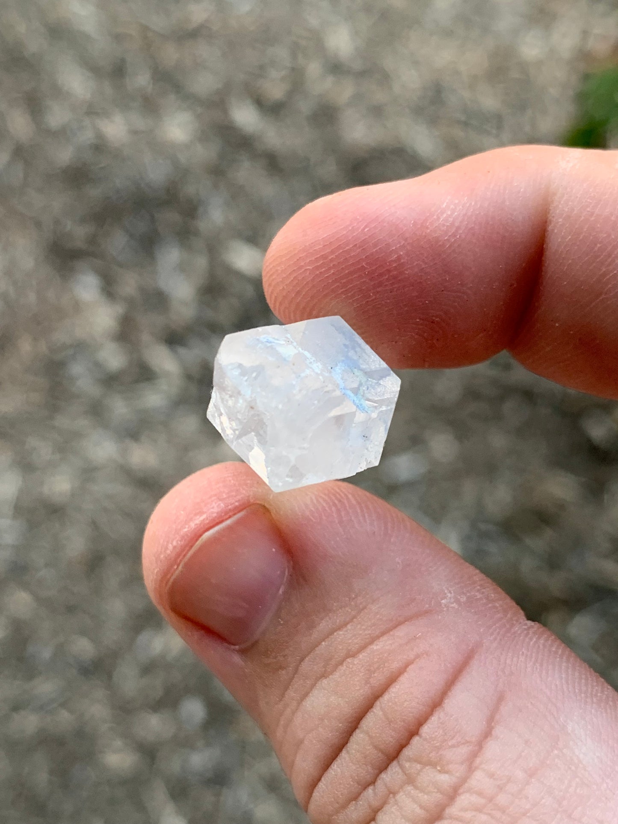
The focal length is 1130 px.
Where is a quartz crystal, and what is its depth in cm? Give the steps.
Location: (303, 401)
Endpoints: (214, 383), (391, 417)
Span in pixels = √((391 − 214)² + (417 − 383)²) = 180 px
Actual span ≈ 1.7 cm
Depth = focal length × actual span / span in pixels = 1130 × 1.7 / 180 = 10.7 cm
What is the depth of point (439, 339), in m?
0.133
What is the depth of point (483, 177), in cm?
12.9
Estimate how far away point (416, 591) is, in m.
0.113
